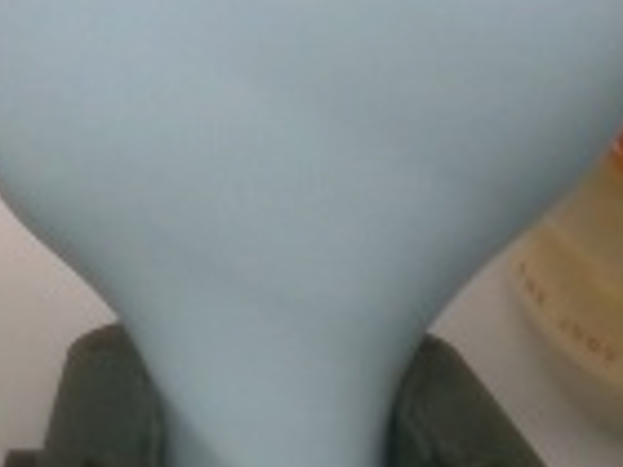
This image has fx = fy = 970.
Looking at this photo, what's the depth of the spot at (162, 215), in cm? About 8.6 centimetres
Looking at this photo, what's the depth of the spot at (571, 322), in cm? About 21.7 centimetres
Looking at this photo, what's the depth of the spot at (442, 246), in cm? About 8.8 centimetres
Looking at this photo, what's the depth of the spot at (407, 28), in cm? About 8.2 centimetres
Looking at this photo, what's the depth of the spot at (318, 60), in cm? About 8.3 centimetres
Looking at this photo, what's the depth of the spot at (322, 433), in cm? About 8.6 centimetres
